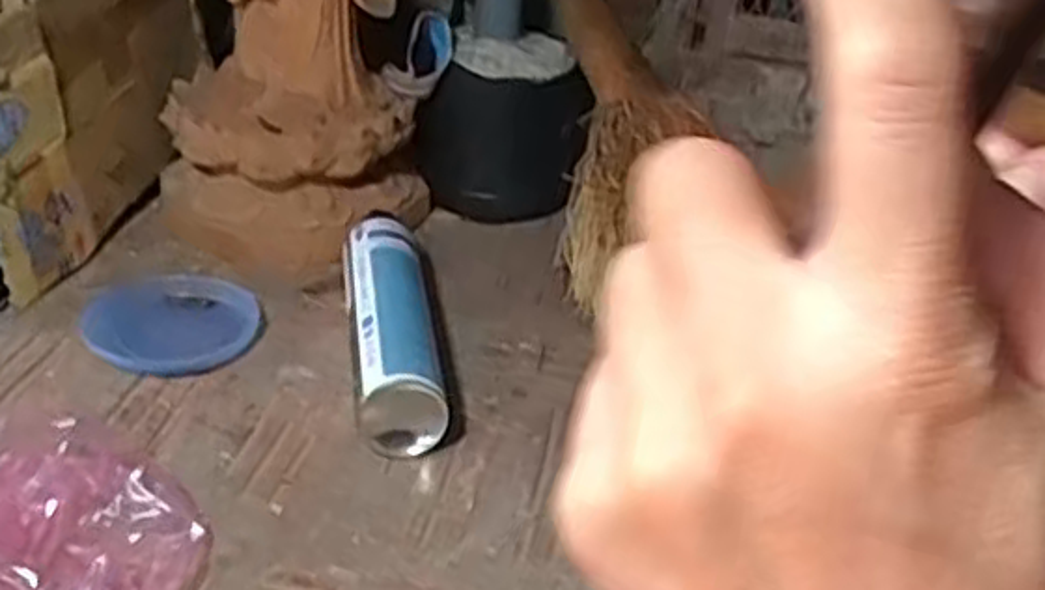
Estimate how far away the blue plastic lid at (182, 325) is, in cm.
89.6
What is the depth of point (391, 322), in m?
0.825
